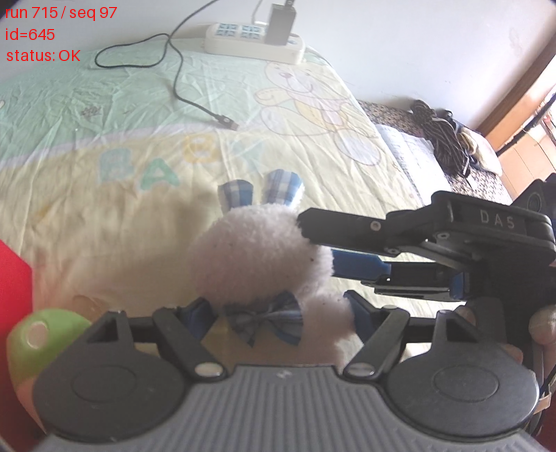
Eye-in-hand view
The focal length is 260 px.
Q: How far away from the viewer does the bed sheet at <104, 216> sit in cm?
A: 17.5
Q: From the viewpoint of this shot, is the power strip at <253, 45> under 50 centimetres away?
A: yep
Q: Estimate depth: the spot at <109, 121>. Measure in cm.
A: 22.1
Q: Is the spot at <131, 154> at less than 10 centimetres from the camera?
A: nope
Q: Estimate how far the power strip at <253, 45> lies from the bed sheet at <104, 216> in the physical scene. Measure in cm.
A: 33.9
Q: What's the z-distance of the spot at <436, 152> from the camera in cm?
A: 61.1
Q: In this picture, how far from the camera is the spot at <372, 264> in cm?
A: 16.5
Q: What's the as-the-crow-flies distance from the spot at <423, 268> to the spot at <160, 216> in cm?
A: 20.3
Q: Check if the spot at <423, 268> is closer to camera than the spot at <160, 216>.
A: yep
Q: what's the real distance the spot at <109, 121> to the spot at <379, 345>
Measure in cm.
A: 31.4
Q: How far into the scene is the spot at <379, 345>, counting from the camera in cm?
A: 7.1
